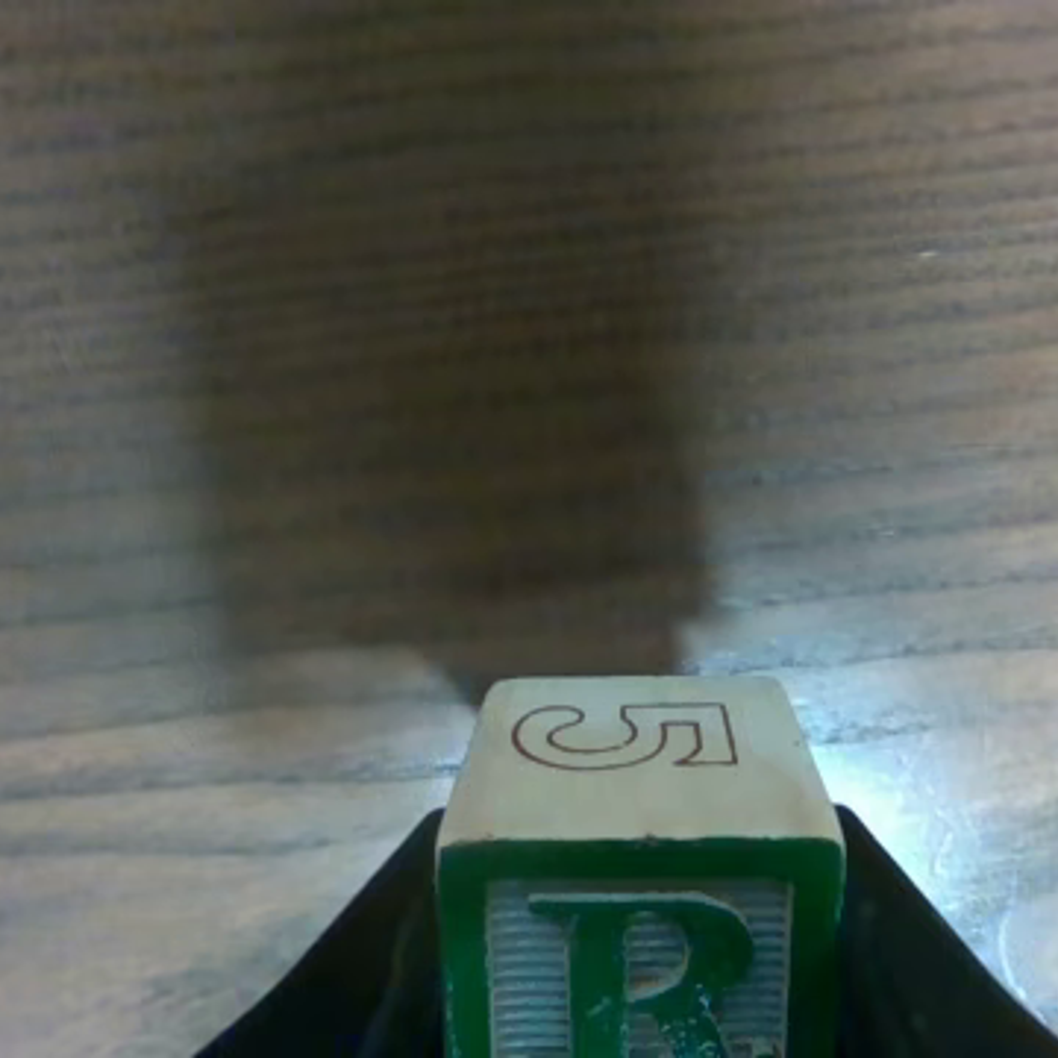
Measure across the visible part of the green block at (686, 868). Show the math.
Real size: about 2.9 cm
Opposite edges: (439, 868), (841, 868)
Size in the image = 841 - 439 = 402 px
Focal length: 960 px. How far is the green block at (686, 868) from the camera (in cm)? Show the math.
Distance = focal length * real size / size in the image = 960 * 2.9 / 402 = 6.9 cm
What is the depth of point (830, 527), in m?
0.121
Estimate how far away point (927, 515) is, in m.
0.122
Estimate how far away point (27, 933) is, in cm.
12.3
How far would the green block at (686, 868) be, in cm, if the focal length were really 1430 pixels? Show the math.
Distance = focal length * real size / size in the image = 1430 * 2.9 / 402 = 10.3 cm
